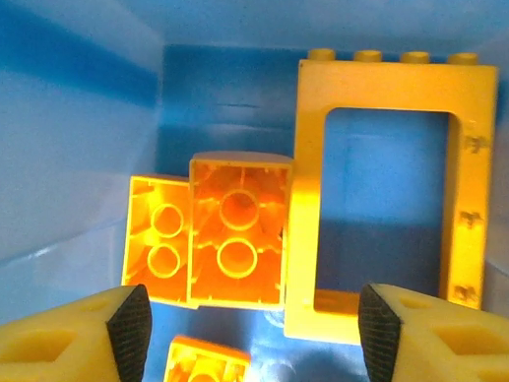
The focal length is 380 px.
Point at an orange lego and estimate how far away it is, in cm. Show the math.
Position in the image: (205, 369)
Edges: (167, 366), (243, 380)
Apparent span = √((243 - 167)² + (380 - 366)²) = 77 px
Physical span ≈ 3.1 cm
Distance from the camera = focal length × physical span / apparent span = 380 × 3.1 / 77 = 15.3 cm
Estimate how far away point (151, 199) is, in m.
0.151
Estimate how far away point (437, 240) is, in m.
0.155
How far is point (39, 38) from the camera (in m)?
0.093
